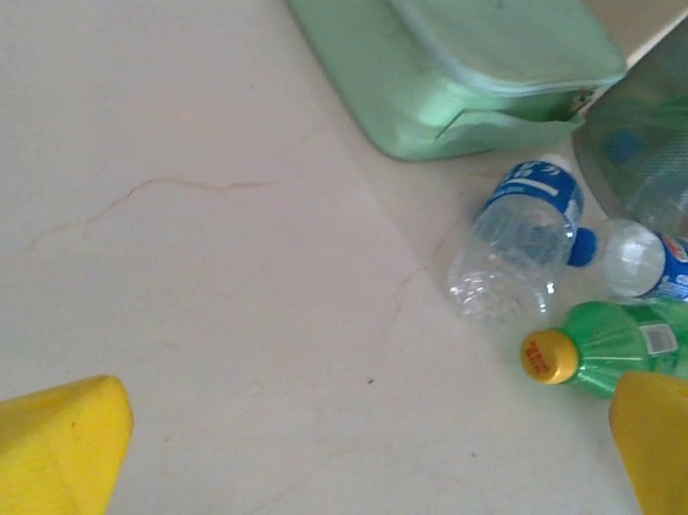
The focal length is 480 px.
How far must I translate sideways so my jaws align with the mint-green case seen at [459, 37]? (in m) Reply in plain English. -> Measured left/right from the fingertips, the mint-green case seen at [459, 37] sits 0.059 meters right.
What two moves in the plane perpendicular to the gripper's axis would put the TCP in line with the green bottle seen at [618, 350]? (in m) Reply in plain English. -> The alignment correction needed for the green bottle seen at [618, 350] in the end effector's frame is 0.150 meters right and 0.121 meters down.
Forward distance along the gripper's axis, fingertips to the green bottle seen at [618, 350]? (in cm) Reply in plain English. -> The green bottle seen at [618, 350] lies ahead of the gripper tips, along the gripper axis, by 15.4 centimeters.
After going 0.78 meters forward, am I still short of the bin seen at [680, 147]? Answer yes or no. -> No.
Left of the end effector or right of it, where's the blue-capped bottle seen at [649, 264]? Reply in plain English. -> To bring the tool in line with the blue-capped bottle seen at [649, 264], nudge it right.
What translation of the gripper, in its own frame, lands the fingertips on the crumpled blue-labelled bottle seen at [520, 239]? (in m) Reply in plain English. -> The hand-frame displacement from the fingertips to the crumpled blue-labelled bottle seen at [520, 239] is 0.090 meters right, 0.060 meters down and 0.180 meters forward.
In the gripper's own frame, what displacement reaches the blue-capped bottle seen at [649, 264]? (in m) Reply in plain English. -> Using the gripper's own axes, the move from the fingertips to the blue-capped bottle seen at [649, 264] is 0.214 meters right, 0.114 meters down and 0.243 meters forward.
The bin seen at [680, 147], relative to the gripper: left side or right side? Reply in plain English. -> From the hand's current position, the bin seen at [680, 147] is to the right.
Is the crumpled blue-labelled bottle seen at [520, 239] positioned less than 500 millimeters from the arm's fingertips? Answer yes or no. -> Yes.
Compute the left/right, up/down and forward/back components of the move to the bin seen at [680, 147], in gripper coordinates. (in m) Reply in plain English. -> In the end effector's own frame, reaching the bin seen at [680, 147] takes a move of 0.261 meters right, 0.046 meters down and 0.316 meters forward.
